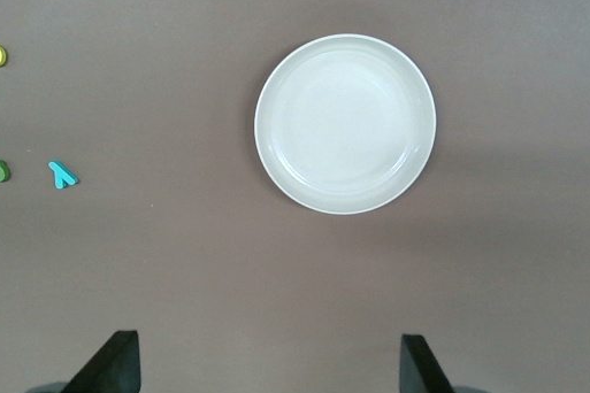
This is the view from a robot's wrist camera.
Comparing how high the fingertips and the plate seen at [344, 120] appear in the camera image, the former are lower.
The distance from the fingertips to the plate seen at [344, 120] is 37 centimeters.
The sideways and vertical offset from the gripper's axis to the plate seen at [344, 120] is 6 centimeters right and 9 centimeters up.
